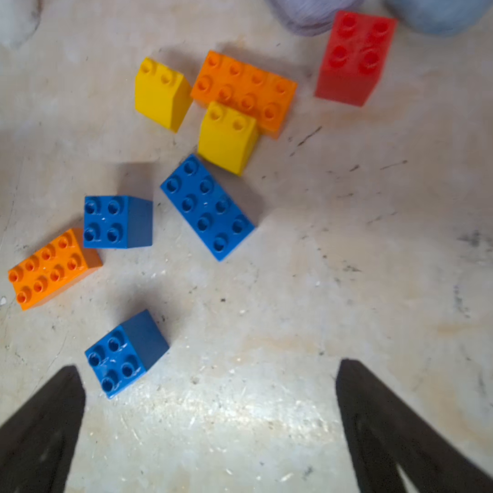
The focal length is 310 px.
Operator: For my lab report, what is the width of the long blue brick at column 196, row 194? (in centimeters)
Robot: 3.1
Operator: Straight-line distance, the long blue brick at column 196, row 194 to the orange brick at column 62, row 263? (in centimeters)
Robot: 11.1
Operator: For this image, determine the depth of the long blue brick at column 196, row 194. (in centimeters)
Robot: 20.6
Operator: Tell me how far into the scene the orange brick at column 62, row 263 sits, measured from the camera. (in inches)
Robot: 8.9
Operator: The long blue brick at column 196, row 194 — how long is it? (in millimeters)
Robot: 63
